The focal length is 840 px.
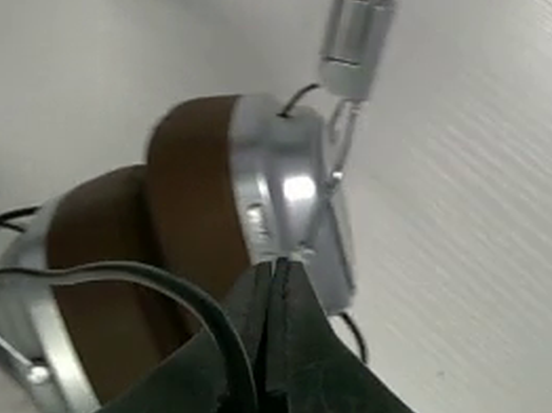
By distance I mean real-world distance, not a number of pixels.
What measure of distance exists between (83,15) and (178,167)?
7.65 inches

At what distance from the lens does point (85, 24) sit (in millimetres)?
382

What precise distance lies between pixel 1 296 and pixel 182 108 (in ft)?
0.228

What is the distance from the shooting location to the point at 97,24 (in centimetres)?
38.1

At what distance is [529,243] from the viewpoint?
360 millimetres

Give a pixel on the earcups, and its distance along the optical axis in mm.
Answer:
[196, 211], 213 mm

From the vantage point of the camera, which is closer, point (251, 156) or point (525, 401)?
point (251, 156)

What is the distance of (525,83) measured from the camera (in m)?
0.354

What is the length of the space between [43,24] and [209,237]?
0.215m

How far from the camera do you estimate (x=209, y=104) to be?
0.227 m

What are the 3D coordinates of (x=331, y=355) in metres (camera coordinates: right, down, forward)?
(0.007, 0.018, 0.100)

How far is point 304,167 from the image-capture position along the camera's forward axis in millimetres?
215

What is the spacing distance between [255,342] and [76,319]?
121 millimetres

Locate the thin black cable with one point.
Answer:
(144, 274)

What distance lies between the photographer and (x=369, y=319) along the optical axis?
373mm

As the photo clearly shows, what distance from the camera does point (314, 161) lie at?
21.7 centimetres

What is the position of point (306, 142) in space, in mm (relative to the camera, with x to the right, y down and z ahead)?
(8, -17, 218)

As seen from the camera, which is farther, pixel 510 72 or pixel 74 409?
pixel 510 72
